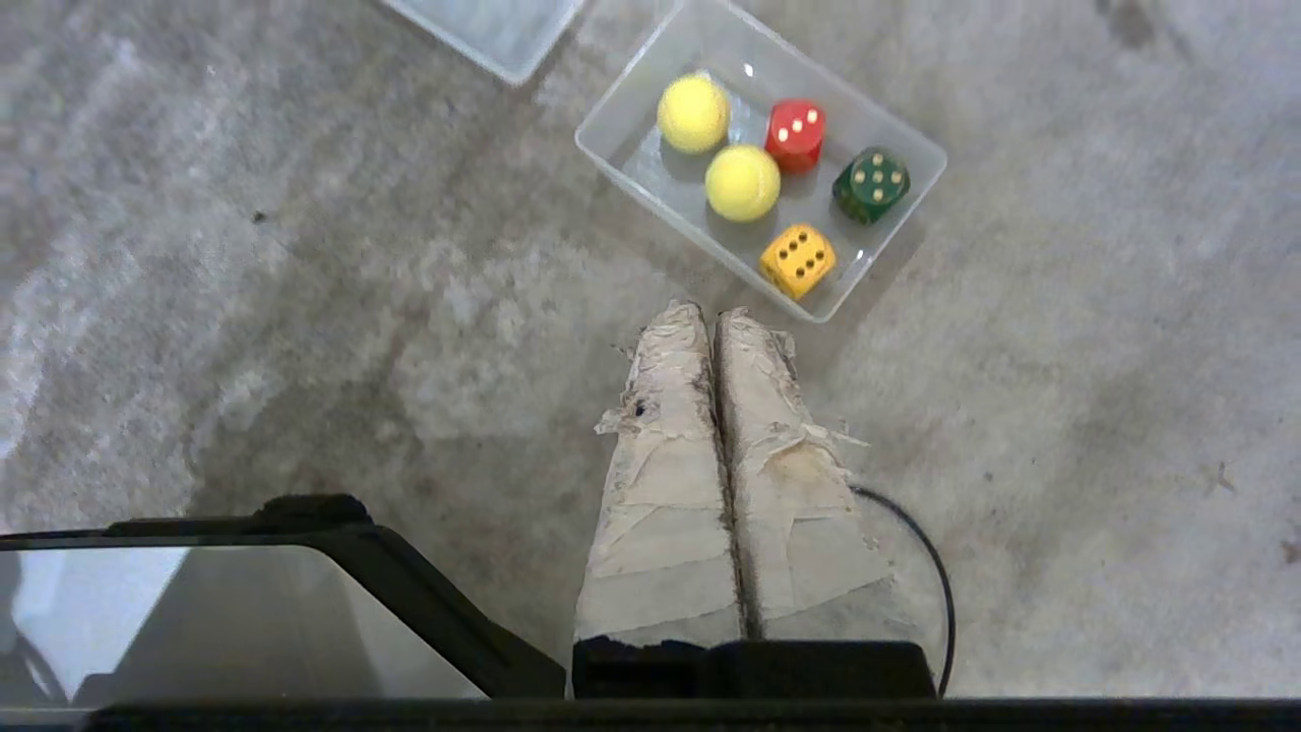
Query: will need to grip the red die seen at (797, 120), how wide is it
1: 0.086 m
2: 0.157 m
3: 0.026 m
4: 0.047 m
Result: 4
Query: How much is the width of the tennis ball seen at (693, 113)?
1: 0.063 m
2: 0.112 m
Result: 1
Query: is the yellow die seen at (797, 260) thinner than 0.031 m across
1: No
2: Yes
Result: 1
